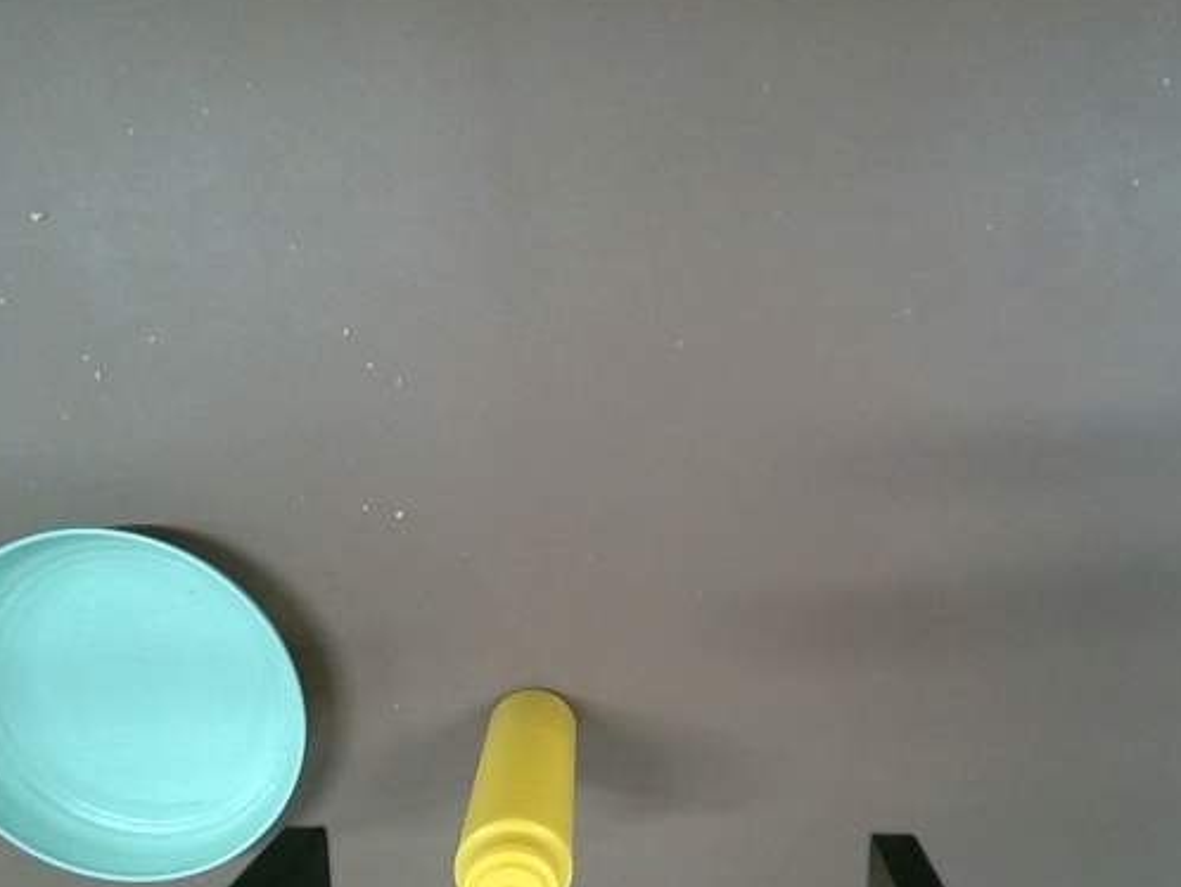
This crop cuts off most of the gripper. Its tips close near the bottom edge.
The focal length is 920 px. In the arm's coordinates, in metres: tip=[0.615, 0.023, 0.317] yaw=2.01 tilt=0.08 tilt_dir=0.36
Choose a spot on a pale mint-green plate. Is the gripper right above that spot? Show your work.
Pale mint-green plate: at (112, 705)
Going straight down, the gripper lands at: (646, 513)
Offset right in the picture ~ -0.293 m
Offset up in the picture ~ -0.103 m
Picture right, in the arm's axes = (cos(yaw), sin(yaw)) = (cos(2.01), sin(2.01)) = (-0.425, 0.905)
Picture up, in the arm's axes = (-sin(yaw), cos(yaw)) = (-0.905, -0.425)
Move = offset right * picture right + offset up * picture up = -0.293 * (-0.425, 0.905) + (-0.103) * (-0.905, -0.425) = (0.218, -0.221) m
Target = tip + move = (0.615, 0.023) + (0.218, -0.221) = (0.833, -0.198) m
Distance to move = sqrt(0.218**2 + (-0.221)**2) = 0.310 m
Lined up (within 0.02 m)? 0.310 >= 0.02, so no
